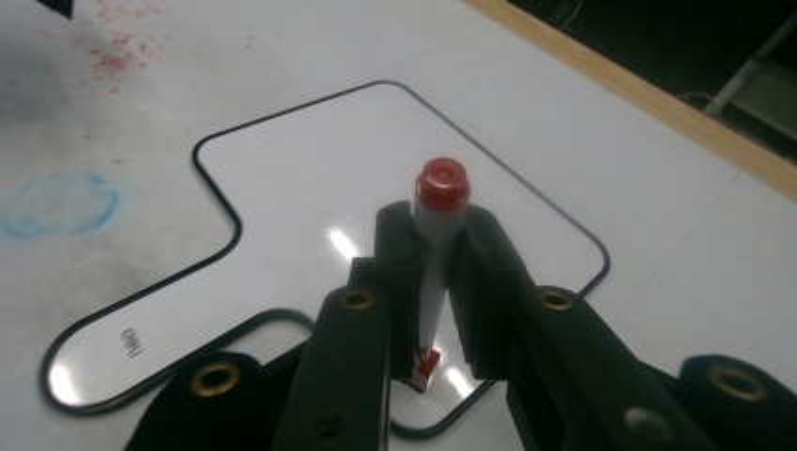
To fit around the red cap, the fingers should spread 1.1 cm.
